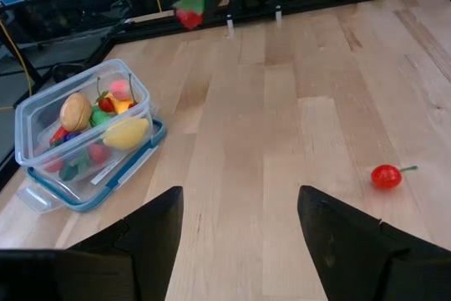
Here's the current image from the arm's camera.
Increasing the gripper's distance from the small toy cherry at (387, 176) requires a lateral move to the left.
The correct sideways move for the gripper to line up with the yellow lemon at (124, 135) is to the left.
